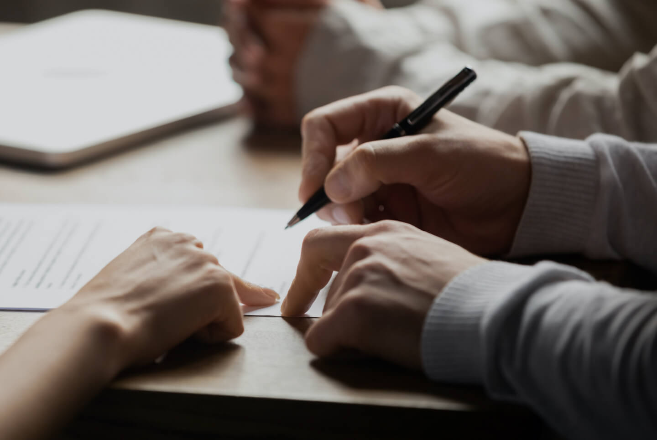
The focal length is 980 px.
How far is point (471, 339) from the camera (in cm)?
39.6
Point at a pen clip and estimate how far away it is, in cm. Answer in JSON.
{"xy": [441, 97], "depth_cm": 52.2}
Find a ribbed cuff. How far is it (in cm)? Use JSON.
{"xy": [556, 196], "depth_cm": 51.1}
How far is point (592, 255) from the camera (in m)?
0.508
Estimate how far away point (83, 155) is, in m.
0.655
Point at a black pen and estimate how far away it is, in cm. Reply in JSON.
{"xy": [401, 130], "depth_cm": 52.6}
